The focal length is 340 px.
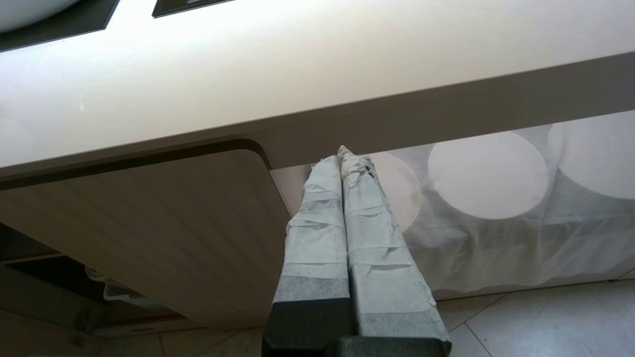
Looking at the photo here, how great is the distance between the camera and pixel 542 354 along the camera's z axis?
941 mm

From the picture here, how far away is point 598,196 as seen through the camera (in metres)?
0.71

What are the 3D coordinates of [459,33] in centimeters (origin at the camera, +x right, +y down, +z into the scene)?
(16.0, -16.4, 38.9)

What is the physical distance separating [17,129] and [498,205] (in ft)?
2.68

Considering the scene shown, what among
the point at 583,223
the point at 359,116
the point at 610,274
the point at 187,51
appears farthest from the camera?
the point at 610,274

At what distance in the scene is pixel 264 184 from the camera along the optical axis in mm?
450

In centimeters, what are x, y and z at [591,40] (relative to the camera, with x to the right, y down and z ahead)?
(28.1, -14.2, 35.2)

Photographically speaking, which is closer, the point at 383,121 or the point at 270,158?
the point at 383,121

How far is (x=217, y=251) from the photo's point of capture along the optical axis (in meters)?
0.61

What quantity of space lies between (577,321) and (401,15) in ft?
3.46

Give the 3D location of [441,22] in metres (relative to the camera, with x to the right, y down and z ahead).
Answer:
(0.147, -0.185, 0.406)

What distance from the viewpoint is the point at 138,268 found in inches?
25.55

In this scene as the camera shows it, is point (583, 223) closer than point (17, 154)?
No

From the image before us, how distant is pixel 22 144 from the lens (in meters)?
0.41

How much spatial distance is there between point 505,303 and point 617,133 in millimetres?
555

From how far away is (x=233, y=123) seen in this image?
363mm

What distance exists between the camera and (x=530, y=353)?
0.95 meters

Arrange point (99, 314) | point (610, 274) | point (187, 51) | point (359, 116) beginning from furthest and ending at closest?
point (99, 314) > point (610, 274) > point (187, 51) > point (359, 116)

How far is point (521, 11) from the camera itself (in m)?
0.40

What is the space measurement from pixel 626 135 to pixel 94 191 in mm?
1057

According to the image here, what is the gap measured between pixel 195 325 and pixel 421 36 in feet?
3.58

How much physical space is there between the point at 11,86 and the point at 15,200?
17.7 cm

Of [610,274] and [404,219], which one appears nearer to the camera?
[404,219]
